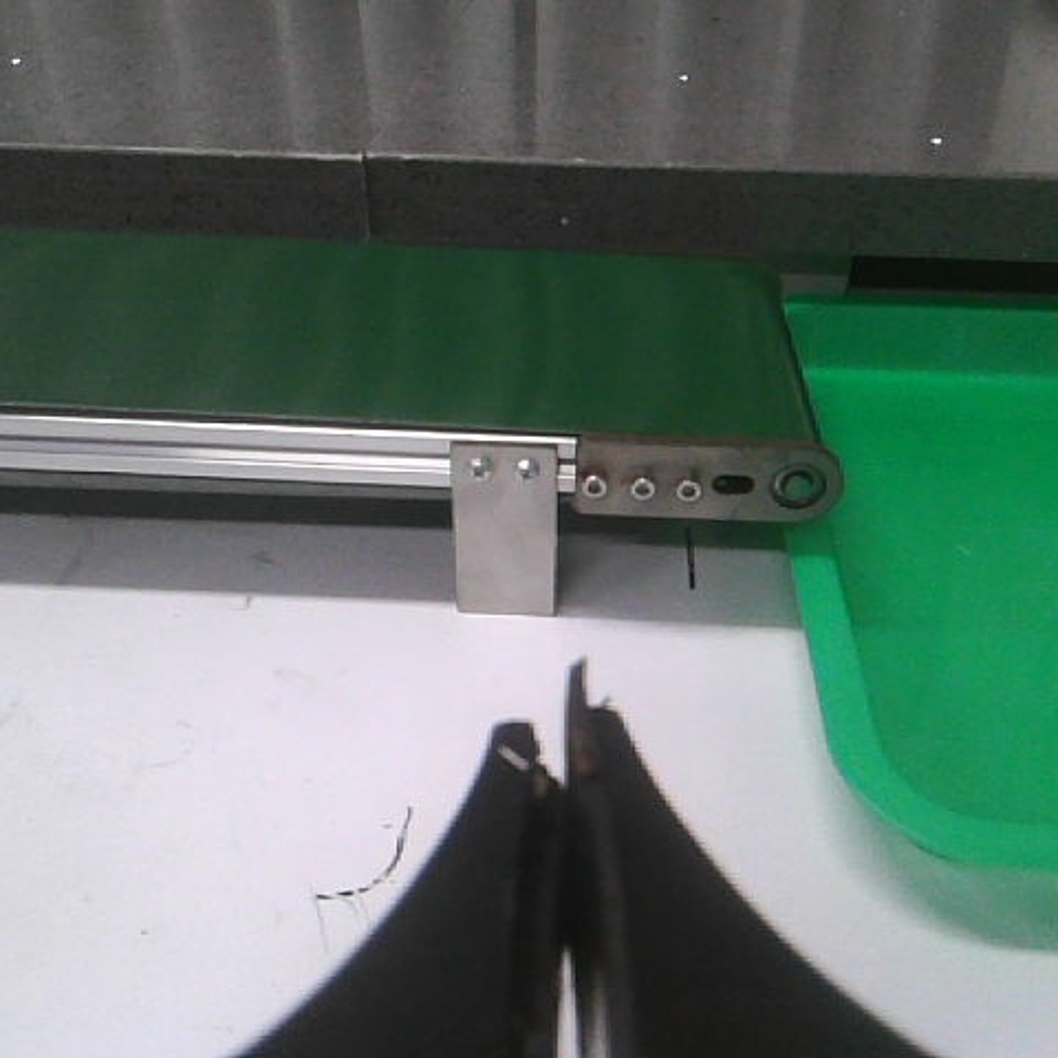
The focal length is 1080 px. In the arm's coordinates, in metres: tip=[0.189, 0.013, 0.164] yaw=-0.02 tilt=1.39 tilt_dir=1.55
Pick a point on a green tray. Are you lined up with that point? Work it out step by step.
Green tray: at (1032, 620)
Spot straight below the gripper: below the image
Offset right in the image ~ 0.160 m
Offset up in the image ~ 0.211 m
Image right, in the arm's axes = (cos(yaw), sin(yaw)) = (cos(-0.02), sin(-0.02)) = (1.000, -0.020)
Image up, in the arm's axes = (-sin(yaw), cos(yaw)) = (0.020, 1.000)
Move = offset right * image right + offset up * image up = 0.160 * (1.000, -0.020) + 0.211 * (0.020, 1.000) = (0.164, 0.208) m
Goal = tip + move = (0.189, 0.013) + (0.164, 0.208) = (0.353, 0.221) m
Distance to move = sqrt(0.164**2 + 0.208**2) = 0.265 m
Lined up (within 0.02 m)? 0.265 >= 0.02, so no
